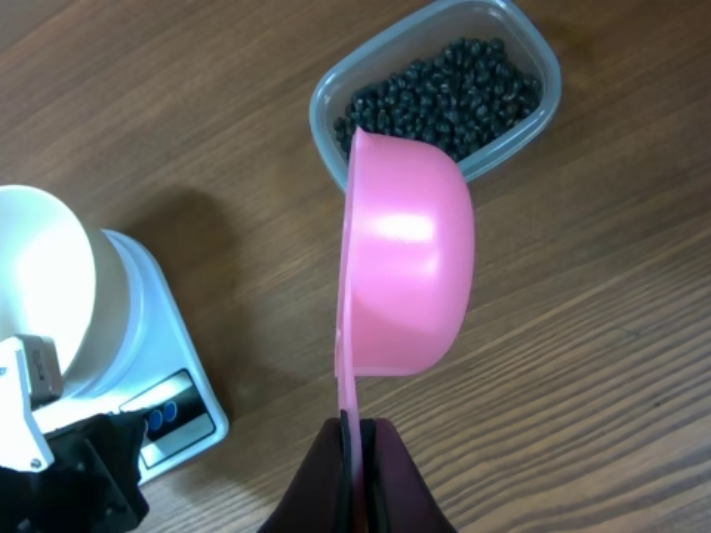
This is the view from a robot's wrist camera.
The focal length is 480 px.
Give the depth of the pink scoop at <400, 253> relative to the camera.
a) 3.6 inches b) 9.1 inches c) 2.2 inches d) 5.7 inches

a) 3.6 inches

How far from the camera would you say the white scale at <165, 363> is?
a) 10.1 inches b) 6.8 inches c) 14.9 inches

c) 14.9 inches

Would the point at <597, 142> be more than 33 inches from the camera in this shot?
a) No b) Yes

a) No

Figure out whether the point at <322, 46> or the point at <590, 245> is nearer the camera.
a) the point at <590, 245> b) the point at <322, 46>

a) the point at <590, 245>

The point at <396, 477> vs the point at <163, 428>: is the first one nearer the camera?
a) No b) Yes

b) Yes

